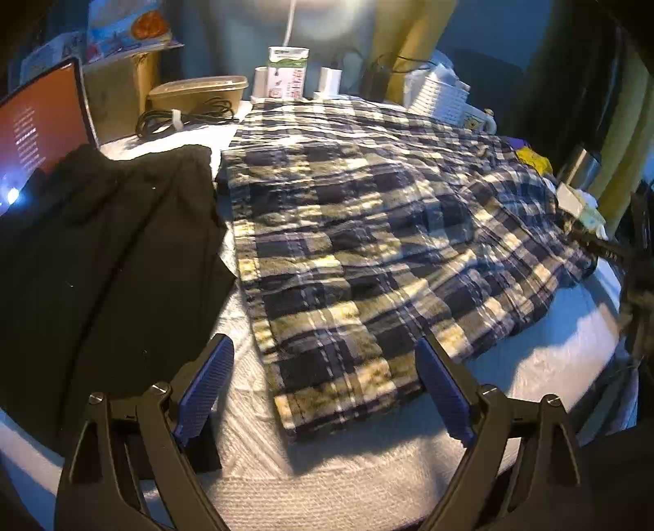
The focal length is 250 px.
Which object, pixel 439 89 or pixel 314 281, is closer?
pixel 314 281

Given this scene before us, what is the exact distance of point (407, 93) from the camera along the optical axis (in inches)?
15.97

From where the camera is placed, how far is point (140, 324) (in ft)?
0.330

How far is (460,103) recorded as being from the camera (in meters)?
0.374

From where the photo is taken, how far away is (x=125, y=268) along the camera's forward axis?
0.372 feet

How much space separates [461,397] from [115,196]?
24.8 cm

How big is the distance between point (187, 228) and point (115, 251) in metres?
0.052

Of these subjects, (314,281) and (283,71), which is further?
(283,71)

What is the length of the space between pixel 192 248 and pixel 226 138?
193 mm

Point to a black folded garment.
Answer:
(102,253)

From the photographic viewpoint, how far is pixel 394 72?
0.385 meters

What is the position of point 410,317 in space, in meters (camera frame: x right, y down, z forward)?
(0.048, 0.026, 0.130)

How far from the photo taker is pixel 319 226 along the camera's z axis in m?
0.165

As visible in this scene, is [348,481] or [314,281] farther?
[314,281]

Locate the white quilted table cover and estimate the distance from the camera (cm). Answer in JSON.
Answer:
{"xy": [327, 481], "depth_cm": 7.9}

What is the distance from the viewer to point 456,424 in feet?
0.207

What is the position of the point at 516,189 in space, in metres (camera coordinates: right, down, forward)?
(0.242, -0.102, 0.232)

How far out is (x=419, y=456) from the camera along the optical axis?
88mm

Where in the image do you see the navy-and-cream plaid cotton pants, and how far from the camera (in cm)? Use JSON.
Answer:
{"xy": [368, 228], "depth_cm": 17.1}

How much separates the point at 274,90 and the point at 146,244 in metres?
0.375
